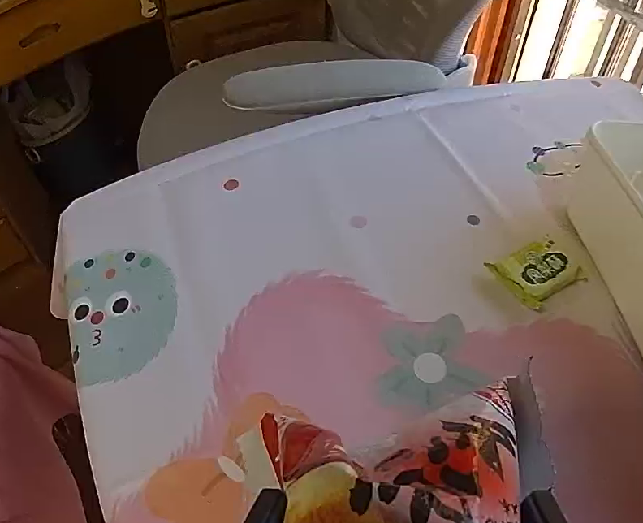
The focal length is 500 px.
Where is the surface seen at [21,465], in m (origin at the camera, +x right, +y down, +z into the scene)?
(-0.363, 0.210, 0.475)

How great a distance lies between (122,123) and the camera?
53.25 inches

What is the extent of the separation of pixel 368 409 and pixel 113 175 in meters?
1.34

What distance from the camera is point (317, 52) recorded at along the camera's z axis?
931mm

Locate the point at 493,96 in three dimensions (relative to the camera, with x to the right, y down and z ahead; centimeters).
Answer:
(17.3, -18.4, 49.4)

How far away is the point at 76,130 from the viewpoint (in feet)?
4.14

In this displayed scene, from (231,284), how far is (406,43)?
1.729ft

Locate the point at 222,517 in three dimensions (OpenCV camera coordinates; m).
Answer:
(-0.062, 0.144, 0.258)

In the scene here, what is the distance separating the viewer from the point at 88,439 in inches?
11.47

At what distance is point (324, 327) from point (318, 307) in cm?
1.7

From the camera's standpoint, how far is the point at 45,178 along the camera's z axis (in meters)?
1.33

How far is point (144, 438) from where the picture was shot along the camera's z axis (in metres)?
0.29

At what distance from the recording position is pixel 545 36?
80.9 cm

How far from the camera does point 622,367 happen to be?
0.30 metres

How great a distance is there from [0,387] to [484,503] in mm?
600

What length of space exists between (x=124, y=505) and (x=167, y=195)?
0.830 ft

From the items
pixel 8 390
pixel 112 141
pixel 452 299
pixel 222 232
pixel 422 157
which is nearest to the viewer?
pixel 452 299

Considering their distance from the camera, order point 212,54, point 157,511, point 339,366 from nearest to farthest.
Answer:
point 157,511 < point 339,366 < point 212,54

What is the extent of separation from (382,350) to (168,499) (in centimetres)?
16.5

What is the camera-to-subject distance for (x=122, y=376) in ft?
1.04

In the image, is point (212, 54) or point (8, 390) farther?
point (212, 54)

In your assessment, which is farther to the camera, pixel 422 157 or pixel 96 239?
pixel 422 157

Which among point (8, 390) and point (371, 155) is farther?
point (8, 390)
